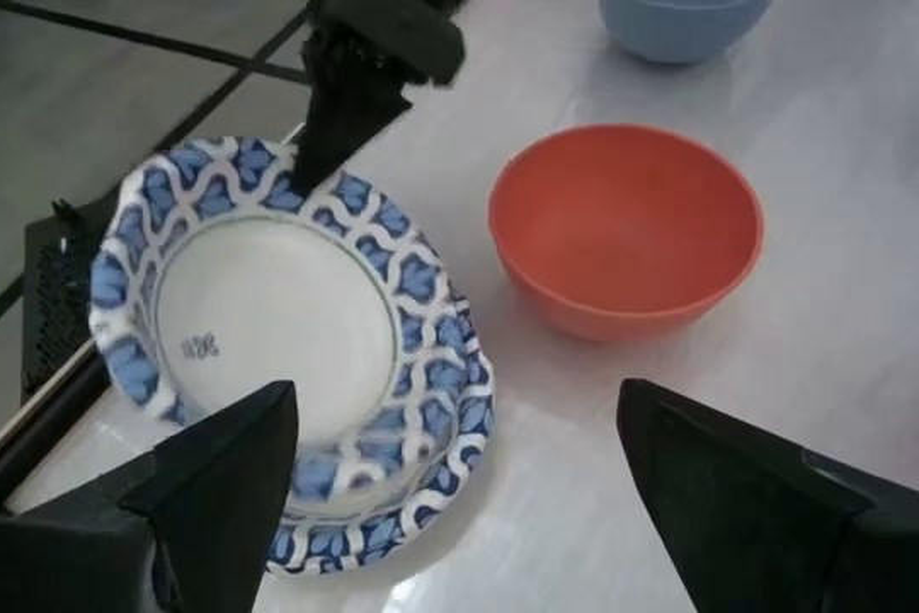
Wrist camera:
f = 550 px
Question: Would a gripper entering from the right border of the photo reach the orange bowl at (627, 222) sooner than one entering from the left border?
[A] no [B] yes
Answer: [B]

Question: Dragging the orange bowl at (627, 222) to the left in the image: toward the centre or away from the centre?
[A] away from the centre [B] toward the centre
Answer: [B]

